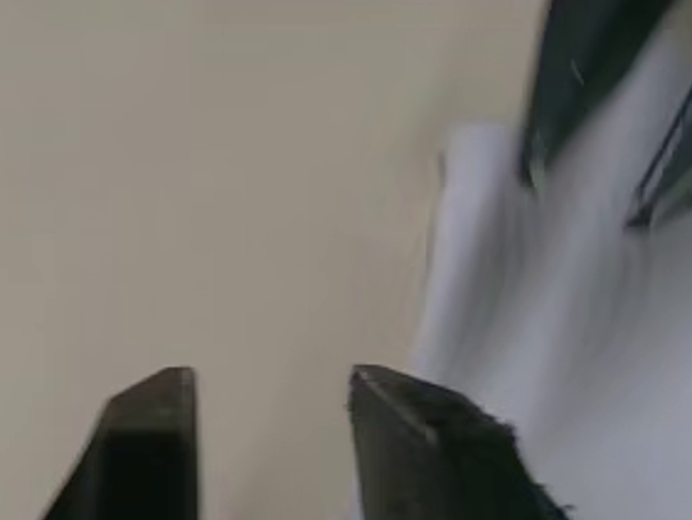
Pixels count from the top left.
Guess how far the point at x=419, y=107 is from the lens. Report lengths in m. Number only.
0.247
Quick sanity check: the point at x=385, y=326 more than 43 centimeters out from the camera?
No.
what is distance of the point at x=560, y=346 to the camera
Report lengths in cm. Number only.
17.6
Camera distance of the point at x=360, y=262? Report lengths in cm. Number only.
20.9
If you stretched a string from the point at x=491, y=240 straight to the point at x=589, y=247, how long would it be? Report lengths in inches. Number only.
0.8
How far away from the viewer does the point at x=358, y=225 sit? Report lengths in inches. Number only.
8.6
